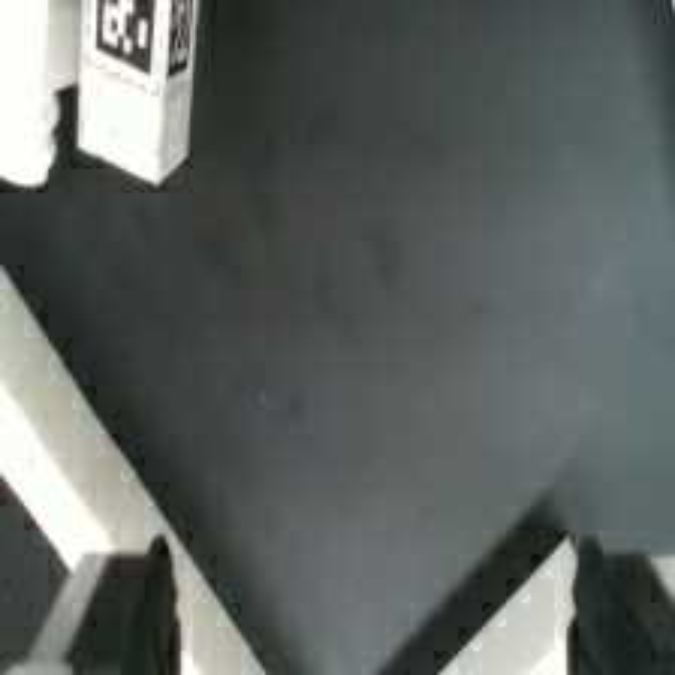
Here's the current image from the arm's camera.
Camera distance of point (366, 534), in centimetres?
23.7 centimetres
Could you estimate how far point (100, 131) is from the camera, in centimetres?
17.3 centimetres
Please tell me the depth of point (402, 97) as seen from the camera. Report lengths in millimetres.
191 millimetres
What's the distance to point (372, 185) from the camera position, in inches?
7.9 inches
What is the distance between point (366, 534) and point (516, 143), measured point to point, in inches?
4.9 inches
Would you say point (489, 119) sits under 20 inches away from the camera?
Yes
